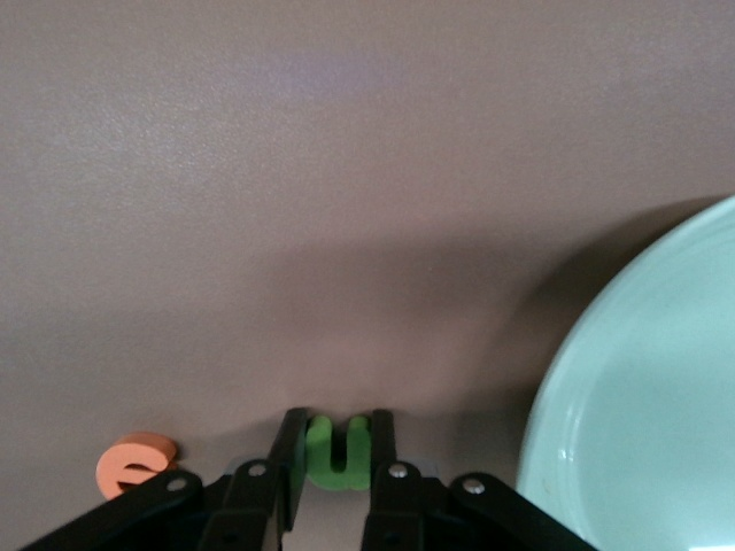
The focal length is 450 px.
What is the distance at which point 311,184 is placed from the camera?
0.14 metres

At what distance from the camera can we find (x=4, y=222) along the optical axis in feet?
0.48

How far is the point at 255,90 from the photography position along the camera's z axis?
140 millimetres

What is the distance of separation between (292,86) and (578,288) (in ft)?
0.38

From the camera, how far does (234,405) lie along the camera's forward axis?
6.16 inches

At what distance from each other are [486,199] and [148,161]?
0.363ft

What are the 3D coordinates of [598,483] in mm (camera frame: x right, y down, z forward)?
(78, 71, 151)

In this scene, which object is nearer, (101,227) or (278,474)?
(278,474)

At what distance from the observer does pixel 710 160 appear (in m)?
0.14

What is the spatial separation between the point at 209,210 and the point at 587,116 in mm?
126

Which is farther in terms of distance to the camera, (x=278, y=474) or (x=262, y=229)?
(x=262, y=229)

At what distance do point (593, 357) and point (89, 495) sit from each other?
18.4cm

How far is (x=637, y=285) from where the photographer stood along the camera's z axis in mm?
131

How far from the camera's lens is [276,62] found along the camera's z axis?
13.9 cm

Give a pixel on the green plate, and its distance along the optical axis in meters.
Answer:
(643, 425), 0.148 meters

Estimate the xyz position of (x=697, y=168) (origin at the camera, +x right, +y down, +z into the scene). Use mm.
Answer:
(106, -35, 142)

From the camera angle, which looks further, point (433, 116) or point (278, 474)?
point (433, 116)

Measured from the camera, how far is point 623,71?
13.8 centimetres
